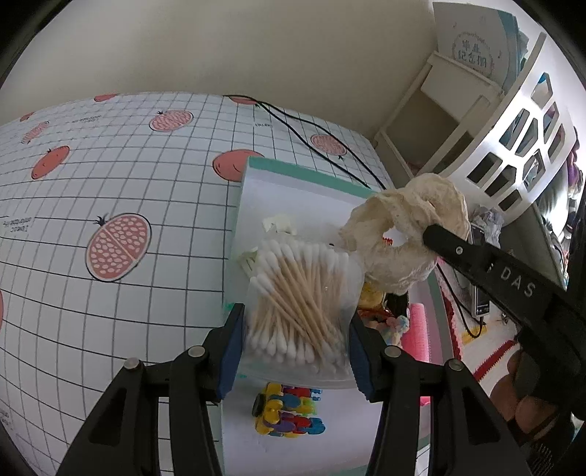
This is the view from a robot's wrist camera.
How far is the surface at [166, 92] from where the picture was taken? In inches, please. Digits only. 11.4
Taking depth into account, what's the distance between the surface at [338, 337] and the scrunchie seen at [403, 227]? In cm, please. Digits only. 10.4
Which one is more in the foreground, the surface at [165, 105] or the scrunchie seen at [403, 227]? scrunchie seen at [403, 227]
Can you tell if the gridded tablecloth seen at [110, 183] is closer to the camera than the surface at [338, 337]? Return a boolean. False
